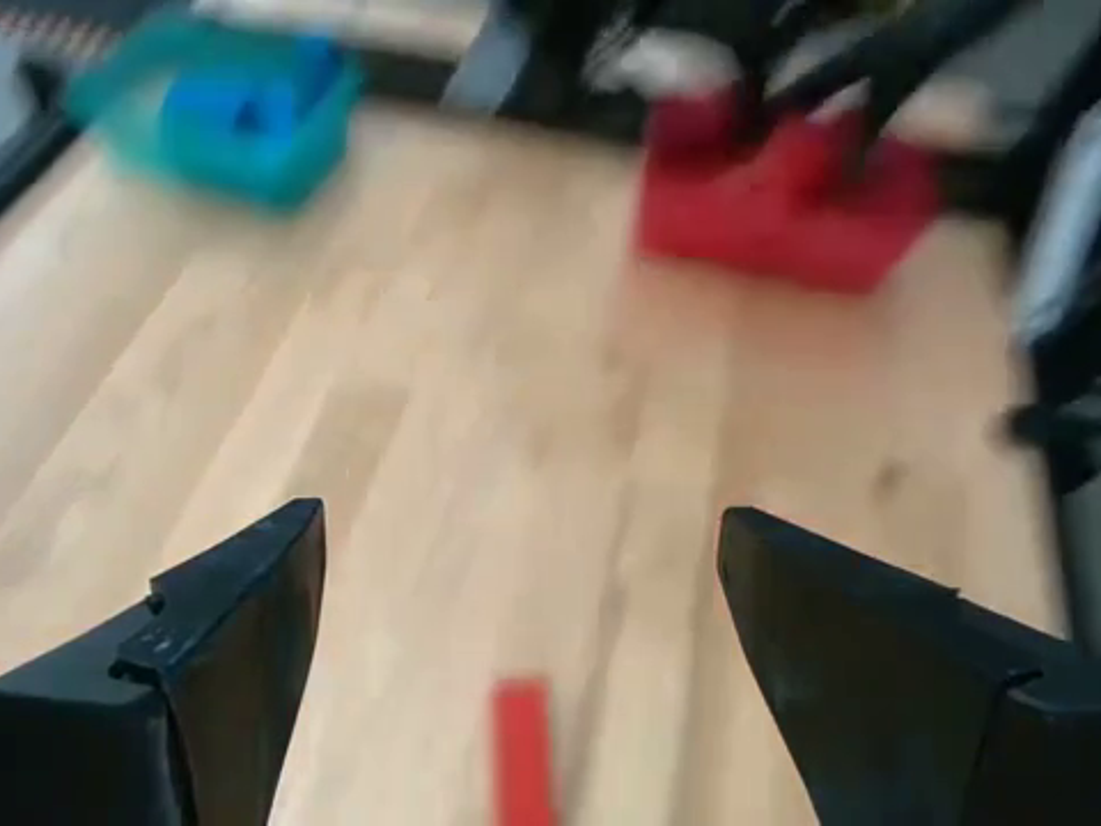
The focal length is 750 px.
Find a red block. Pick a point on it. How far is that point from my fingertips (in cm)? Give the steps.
Where the fingertips would meet: pixel (531, 550), depth: about 11.0 cm
Red block: pixel (521, 751), depth: about 35.2 cm
Ahead = object depth - fingertip depth = 35.2 - 11.0 = 24.2 cm
Right of the fingertips: about 1.8 cm
Down from the fingertips: about 13.8 cm
Straight-line distance = sqrt(ahead^2 + right^2 + down^2) = sqrt(24.2^2 + 1.8^2 + 13.8^2) = 27.9 cm
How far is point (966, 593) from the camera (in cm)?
40.1
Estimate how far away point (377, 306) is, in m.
0.515
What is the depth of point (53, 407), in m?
0.463
